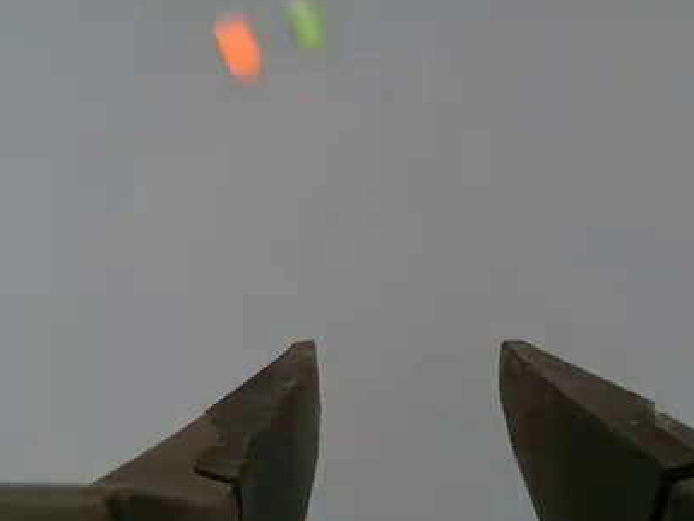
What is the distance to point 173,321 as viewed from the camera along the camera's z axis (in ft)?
0.711

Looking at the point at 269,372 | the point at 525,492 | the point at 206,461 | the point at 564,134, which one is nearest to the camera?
the point at 206,461

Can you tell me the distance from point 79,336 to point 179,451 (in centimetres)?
17.5

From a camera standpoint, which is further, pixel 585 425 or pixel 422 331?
pixel 422 331

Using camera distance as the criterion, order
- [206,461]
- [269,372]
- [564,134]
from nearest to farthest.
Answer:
1. [206,461]
2. [269,372]
3. [564,134]

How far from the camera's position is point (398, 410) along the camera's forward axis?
203mm

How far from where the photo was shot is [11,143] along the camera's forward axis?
24.1 centimetres

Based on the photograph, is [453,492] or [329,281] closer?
[453,492]

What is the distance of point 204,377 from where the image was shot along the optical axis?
8.28 inches

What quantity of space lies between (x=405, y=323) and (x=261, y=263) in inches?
2.41

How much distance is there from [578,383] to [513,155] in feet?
0.522

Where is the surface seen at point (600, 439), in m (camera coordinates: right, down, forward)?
(0.031, 0.022, 0.067)

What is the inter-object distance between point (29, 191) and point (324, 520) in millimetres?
179

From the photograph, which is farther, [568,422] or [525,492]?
[525,492]

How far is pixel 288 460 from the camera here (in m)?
0.080

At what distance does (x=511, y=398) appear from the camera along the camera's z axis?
9.6 centimetres

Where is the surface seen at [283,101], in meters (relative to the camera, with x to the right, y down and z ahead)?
(-0.027, -0.067, 0.238)

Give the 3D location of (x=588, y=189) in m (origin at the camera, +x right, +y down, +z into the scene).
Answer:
(0.096, -0.028, 0.220)

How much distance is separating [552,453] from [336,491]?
133mm

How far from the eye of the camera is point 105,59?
0.249 metres

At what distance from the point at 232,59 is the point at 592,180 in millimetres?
159

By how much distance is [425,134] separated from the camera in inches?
9.07

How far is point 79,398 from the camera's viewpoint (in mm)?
211
